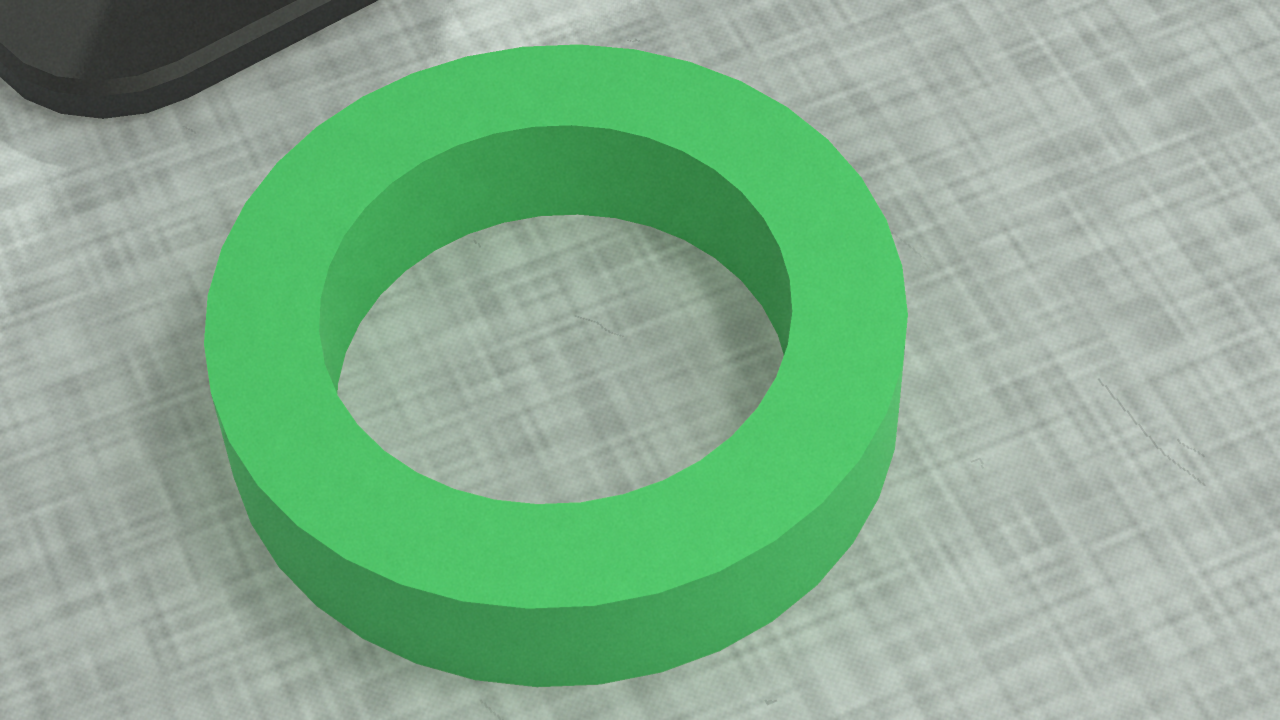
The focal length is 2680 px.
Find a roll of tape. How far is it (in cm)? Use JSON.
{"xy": [597, 557], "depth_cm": 40.3}
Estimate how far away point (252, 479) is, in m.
0.41
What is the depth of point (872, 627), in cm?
42.2
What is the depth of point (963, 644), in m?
0.42
